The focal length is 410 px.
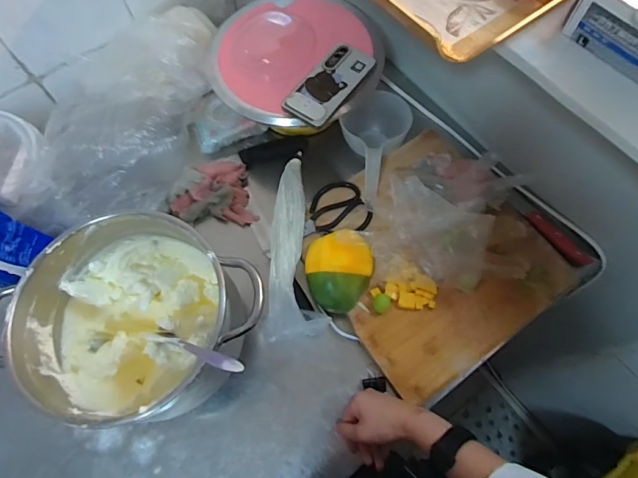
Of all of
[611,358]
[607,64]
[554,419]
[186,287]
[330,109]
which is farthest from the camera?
[554,419]

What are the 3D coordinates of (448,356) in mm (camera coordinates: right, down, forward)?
(187, 171, 594)

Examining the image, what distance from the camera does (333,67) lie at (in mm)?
653

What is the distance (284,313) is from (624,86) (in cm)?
48.5

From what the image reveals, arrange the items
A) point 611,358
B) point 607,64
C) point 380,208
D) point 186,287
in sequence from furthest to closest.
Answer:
1. point 611,358
2. point 380,208
3. point 186,287
4. point 607,64

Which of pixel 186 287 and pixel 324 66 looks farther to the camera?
pixel 324 66

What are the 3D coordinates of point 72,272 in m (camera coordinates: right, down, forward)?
(-0.308, 0.042, 0.509)

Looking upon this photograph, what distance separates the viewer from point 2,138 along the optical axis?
544 mm

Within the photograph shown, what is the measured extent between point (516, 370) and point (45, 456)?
111.2 centimetres

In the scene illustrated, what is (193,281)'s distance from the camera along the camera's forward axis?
0.58 metres

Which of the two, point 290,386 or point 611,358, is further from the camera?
point 611,358

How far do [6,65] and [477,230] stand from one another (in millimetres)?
782

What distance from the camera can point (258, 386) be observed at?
1.965ft

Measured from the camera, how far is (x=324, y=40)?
2.261 ft

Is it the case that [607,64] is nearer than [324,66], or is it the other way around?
[607,64]

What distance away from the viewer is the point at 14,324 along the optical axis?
44.0cm

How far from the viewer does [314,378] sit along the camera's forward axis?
1.990ft

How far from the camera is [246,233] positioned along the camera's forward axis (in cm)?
70.1

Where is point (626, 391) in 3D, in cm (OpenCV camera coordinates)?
(60.8, 30.2, 80.7)

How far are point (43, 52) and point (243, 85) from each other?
0.34m

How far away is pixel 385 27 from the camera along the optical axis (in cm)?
78.9

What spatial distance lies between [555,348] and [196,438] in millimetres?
819

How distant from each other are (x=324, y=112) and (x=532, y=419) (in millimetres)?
1112
